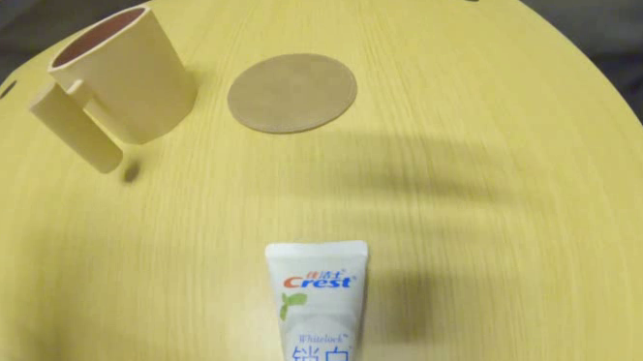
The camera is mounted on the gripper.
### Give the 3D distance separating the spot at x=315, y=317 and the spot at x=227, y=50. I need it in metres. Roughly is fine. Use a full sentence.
distance from the spot at x=315, y=317 to the spot at x=227, y=50 is roughly 0.25 m

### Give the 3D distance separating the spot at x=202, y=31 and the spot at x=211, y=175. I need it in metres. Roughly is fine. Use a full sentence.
distance from the spot at x=202, y=31 to the spot at x=211, y=175 is roughly 0.21 m

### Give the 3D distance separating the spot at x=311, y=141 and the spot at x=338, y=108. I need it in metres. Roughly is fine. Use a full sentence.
distance from the spot at x=311, y=141 to the spot at x=338, y=108 is roughly 0.03 m

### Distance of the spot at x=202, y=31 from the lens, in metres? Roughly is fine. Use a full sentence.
The range from the camera to the spot at x=202, y=31 is 0.27 m.

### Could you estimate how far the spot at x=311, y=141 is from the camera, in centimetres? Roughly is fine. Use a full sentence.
The spot at x=311, y=141 appears at a camera distance of 19 cm.

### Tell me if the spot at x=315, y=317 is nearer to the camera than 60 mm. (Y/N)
N.

